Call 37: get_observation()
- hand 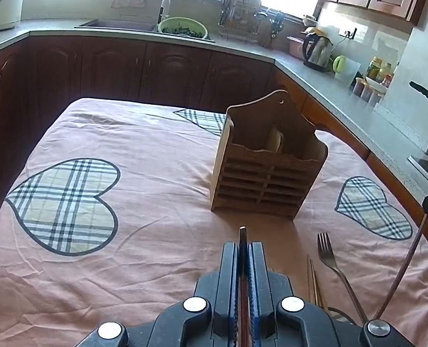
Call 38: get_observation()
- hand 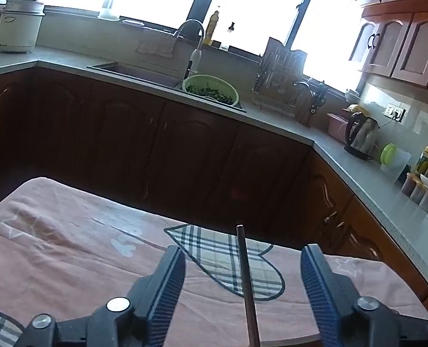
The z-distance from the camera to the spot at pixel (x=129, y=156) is 1.090 meters.
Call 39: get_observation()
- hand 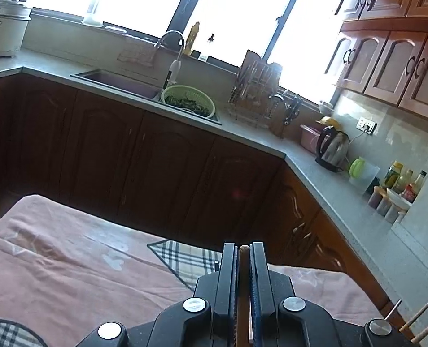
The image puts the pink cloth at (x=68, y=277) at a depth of 0.292 meters.
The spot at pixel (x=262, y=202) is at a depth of 1.240 meters.
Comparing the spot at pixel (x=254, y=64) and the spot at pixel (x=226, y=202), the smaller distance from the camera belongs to the spot at pixel (x=226, y=202).
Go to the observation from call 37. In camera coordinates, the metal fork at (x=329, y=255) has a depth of 0.407 meters.
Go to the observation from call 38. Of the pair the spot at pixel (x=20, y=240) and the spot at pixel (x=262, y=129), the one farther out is the spot at pixel (x=262, y=129).
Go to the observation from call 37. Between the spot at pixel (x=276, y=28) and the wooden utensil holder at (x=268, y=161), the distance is 1.615 meters.
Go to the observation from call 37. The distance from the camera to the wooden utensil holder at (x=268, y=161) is 0.391 meters.
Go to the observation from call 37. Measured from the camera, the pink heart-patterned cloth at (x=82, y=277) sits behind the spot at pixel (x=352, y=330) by 0.226 meters.
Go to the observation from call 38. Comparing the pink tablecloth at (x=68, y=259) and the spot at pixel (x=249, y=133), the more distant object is the spot at pixel (x=249, y=133).
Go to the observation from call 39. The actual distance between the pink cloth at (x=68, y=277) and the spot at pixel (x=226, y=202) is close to 0.955 meters.
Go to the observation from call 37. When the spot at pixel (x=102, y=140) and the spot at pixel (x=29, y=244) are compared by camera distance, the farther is the spot at pixel (x=102, y=140).
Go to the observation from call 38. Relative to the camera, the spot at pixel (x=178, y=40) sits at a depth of 1.431 meters.
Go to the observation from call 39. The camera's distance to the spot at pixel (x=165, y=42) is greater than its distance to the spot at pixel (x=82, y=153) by 0.381 meters.
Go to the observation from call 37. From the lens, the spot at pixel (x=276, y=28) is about 1.662 meters away.
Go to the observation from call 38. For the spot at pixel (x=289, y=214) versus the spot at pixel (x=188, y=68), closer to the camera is the spot at pixel (x=289, y=214).
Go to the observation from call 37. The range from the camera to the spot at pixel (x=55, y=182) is 0.412 meters.
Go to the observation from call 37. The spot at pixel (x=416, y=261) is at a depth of 0.414 meters.
